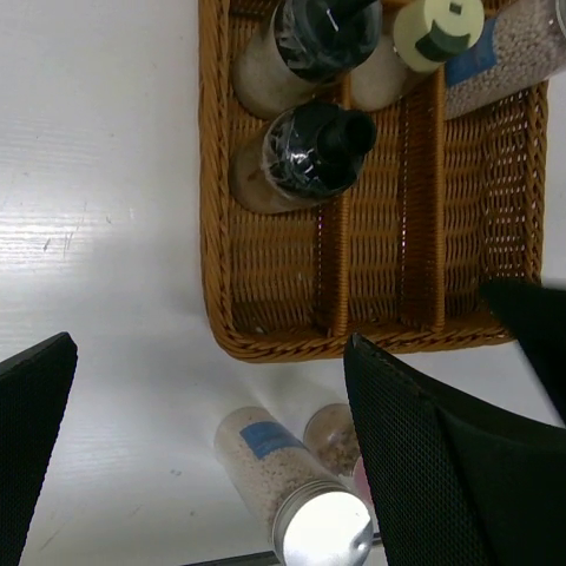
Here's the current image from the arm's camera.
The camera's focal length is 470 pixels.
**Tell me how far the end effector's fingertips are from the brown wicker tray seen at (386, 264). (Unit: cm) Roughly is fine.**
31

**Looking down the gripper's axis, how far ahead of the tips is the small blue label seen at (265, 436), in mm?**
48

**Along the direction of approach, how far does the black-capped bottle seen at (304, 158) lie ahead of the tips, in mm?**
147

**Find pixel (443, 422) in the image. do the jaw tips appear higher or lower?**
higher

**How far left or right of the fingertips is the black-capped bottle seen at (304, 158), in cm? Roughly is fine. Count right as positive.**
5

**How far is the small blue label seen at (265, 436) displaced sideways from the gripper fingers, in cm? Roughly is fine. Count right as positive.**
4

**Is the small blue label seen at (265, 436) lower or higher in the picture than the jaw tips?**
lower

